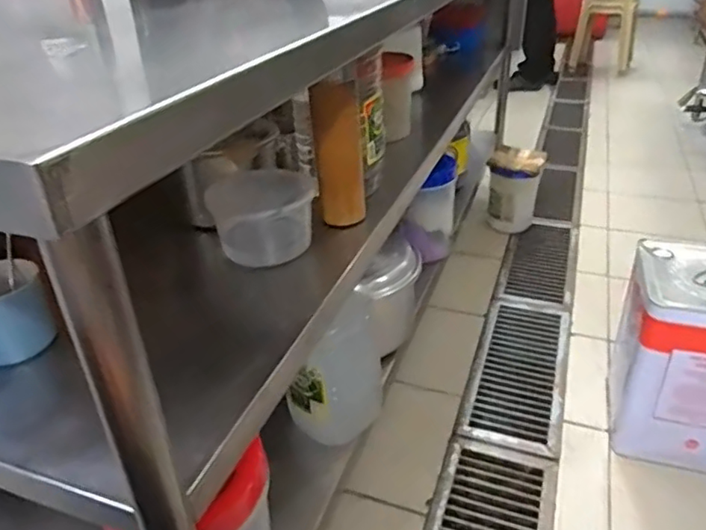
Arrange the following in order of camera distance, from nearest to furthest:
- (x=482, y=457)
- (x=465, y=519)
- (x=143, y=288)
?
(x=143, y=288), (x=465, y=519), (x=482, y=457)

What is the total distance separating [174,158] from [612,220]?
1.897m

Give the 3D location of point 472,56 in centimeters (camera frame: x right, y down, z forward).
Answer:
(42.0, -73.3, 195.8)

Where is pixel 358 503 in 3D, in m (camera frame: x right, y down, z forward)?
(0.011, 0.423, 1.038)

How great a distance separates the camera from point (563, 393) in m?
1.280

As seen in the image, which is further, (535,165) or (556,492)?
(535,165)

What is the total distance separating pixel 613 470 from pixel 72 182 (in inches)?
44.53

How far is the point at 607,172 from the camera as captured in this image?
232.7cm

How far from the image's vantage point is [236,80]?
1.242 feet

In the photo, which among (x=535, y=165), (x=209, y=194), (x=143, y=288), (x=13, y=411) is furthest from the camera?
(x=535, y=165)

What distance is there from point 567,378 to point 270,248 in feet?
2.824

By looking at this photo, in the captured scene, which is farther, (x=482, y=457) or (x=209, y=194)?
(x=482, y=457)

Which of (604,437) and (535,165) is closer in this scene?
(604,437)

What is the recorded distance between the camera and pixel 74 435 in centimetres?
55.6

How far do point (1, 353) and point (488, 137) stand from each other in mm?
1760

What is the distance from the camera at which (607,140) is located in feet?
8.765

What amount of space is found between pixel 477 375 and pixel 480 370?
0.023 metres

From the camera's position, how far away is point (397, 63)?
3.670ft

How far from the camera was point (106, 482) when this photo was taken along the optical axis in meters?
0.506

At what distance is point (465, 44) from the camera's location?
1911 mm

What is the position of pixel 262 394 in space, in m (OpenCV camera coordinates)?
(-0.091, 0.129, 0.583)

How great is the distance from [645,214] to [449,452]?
1.292 metres

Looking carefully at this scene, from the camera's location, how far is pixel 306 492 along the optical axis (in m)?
0.842
